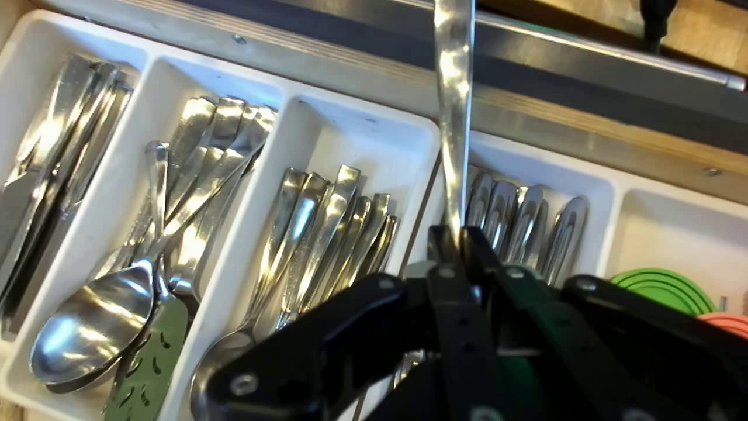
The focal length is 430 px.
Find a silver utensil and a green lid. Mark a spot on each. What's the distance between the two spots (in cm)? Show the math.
Silver utensil: at (528, 231), depth: about 32.5 cm
Green lid: at (666, 287), depth: about 31.4 cm
Difference across the image: about 10.5 cm
Depth difference = 32.5 - 31.4 = 1.1 cm
Distance = sqrt(difference across the image^2 + depth difference^2) = sqrt(10.5^2 + 1.1^2) = 10.6 cm
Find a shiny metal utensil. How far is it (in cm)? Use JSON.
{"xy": [559, 259], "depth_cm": 31.5}
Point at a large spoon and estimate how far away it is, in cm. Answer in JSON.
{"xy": [94, 325], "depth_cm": 30.4}
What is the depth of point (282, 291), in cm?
33.1
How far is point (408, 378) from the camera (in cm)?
9.0
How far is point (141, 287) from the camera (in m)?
0.322
